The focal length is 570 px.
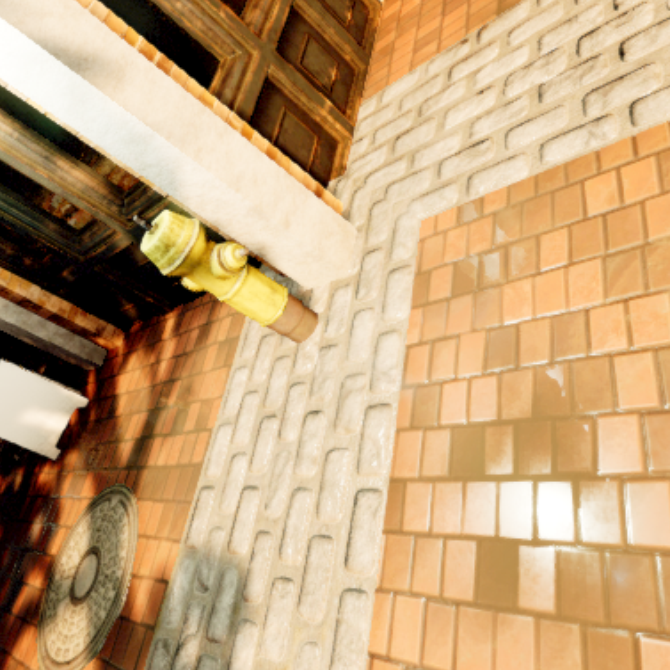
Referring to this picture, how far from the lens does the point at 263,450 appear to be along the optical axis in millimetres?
2775

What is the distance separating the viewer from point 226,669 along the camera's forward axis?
91.7 inches

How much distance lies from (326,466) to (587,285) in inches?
48.0

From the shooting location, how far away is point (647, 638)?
1508 mm

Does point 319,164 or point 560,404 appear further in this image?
point 319,164

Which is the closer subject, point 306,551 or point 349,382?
point 306,551

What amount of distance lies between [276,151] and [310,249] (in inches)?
24.1

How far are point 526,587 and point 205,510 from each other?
1.66 meters

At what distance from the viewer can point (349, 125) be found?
3.72 m

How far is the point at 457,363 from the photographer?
2244mm

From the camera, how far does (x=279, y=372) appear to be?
2973 mm

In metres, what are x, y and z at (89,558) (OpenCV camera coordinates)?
(-1.48, 1.33, 3.41)

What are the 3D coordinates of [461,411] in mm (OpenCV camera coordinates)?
(438, 260, 2132)

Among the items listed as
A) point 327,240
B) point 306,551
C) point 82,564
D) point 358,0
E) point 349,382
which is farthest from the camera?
point 358,0

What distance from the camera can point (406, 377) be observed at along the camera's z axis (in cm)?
239

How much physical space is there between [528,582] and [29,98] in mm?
2676

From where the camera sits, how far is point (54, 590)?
3.54 meters

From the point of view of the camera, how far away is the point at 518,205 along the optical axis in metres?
2.39

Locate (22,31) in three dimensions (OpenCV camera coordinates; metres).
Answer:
(-1.14, -1.11, 1.86)

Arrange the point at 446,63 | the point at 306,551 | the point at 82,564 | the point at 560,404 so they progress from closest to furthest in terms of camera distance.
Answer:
1. the point at 560,404
2. the point at 306,551
3. the point at 446,63
4. the point at 82,564

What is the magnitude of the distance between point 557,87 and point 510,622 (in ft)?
6.83

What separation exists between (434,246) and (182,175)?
46.7 inches

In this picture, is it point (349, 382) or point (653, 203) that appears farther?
point (349, 382)
